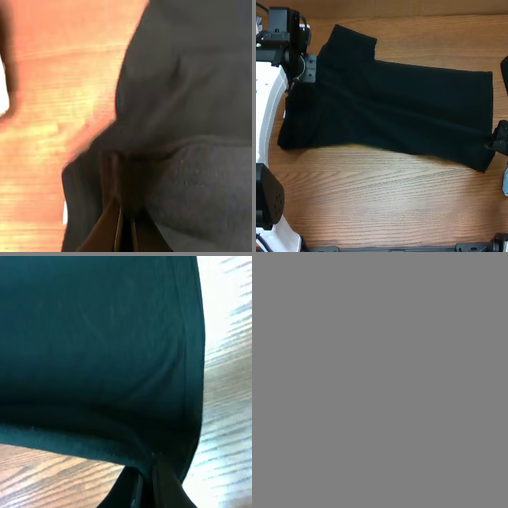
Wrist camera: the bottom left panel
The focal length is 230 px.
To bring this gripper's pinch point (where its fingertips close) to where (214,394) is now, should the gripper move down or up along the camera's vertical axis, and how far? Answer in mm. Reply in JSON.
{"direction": "up", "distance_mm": 22}

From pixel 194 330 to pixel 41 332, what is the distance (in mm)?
158

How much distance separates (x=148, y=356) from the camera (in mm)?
218

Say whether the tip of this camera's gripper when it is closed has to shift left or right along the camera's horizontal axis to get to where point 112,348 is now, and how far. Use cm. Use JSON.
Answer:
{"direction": "left", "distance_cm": 2.2}

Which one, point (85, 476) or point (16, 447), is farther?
point (16, 447)

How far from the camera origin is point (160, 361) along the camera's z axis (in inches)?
8.51

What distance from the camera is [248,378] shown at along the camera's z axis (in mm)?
197

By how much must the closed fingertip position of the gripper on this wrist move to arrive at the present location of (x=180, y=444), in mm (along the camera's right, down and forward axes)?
(47, 28, 130)

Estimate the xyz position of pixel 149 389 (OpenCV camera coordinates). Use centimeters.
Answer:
(2.4, 0.8, 22.7)

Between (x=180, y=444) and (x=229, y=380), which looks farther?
(x=180, y=444)

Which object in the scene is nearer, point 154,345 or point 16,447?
point 154,345

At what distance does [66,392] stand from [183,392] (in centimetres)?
12.8

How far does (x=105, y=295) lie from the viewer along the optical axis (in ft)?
0.708

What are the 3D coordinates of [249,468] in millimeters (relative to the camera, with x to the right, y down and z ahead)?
(122, 86, 213)

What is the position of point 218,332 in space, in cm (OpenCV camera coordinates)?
(8.4, -4.5, 19.8)

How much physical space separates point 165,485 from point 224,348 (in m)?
0.168

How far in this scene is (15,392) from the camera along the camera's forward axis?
28.4 cm

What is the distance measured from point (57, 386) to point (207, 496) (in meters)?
0.202

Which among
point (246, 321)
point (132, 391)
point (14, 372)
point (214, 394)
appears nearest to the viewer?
point (246, 321)

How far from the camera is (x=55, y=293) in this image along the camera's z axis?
232mm

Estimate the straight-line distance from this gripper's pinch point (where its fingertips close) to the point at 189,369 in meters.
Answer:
0.136

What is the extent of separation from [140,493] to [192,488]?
0.203 meters

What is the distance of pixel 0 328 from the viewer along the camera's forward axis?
0.871 feet

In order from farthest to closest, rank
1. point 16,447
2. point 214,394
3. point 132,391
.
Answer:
point 16,447
point 132,391
point 214,394

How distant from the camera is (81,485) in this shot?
0.945 ft

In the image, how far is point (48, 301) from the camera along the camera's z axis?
0.779 ft

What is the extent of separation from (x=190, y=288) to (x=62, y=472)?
0.259 m
